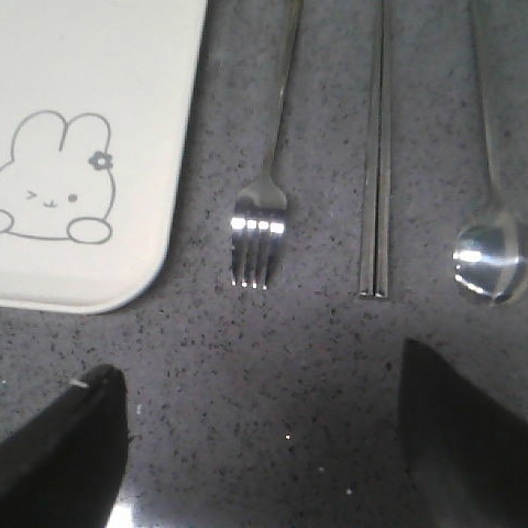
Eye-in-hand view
**From the camera's spot, on which side of the spoon at x=495, y=248 should I tell someone to look for the fork at x=257, y=219, left or right?
a. right
b. left**
b

**Splitting the photo into two halves along a vertical line through the gripper, is the spoon at x=495, y=248 missing from the right or left part?
a. left
b. right**
a

